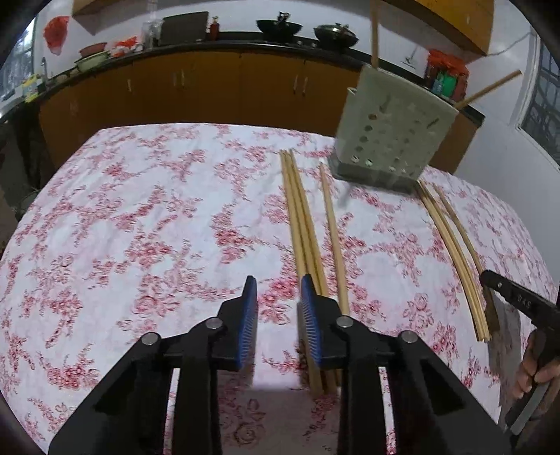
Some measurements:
Input: Can you tell how far the single stick @ x=334, y=238 is from the camera in centimeters? Just the number.
Output: 18.6
Input: Tell me: the point at x=309, y=156 or the pale perforated holder @ x=391, y=137, which is nearer the camera?
Output: pale perforated holder @ x=391, y=137
Input: distance from the single stick @ x=334, y=238 to the pale perforated holder @ x=391, y=137 in centimeters? Just the number.
Output: 13.9
